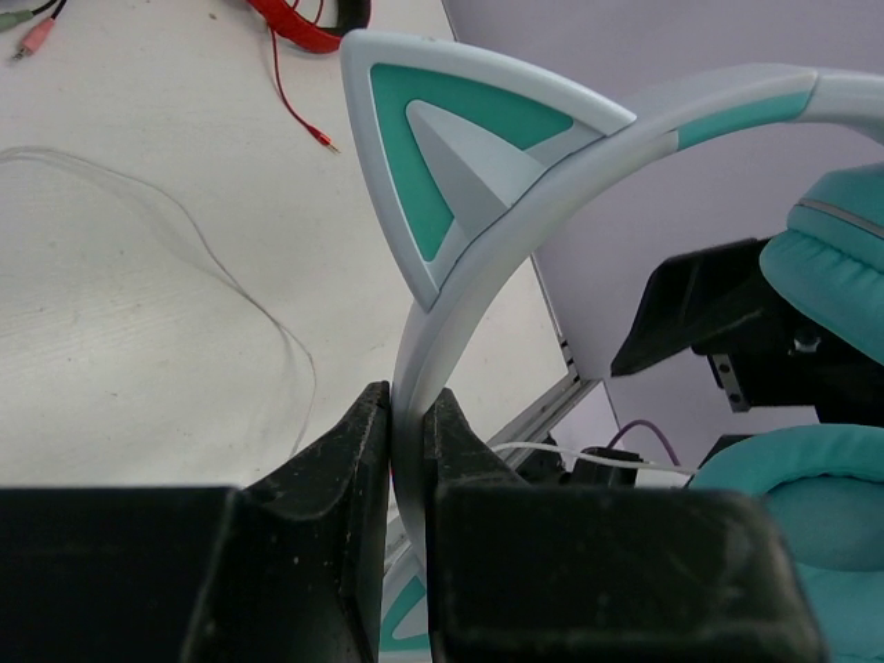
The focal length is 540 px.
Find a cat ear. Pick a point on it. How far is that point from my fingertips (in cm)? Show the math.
Where the fingertips would meet: at (412, 397), depth ≈ 14.9 cm
Cat ear: at (442, 138), depth ≈ 10.2 cm
Forward = object depth − fingertip depth = 10.2 − 14.9 = -4.7 cm
Right of the fingertips ≈ 0.7 cm
Down from the fingertips ≈ -5.4 cm
Straight-line distance = √(forward² + right² + down²) = √((-4.7)² + 0.7² + (-5.4)²) = 7.2 cm
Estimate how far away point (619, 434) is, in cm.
85.7
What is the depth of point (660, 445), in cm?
84.5
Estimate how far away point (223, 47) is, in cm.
46.8
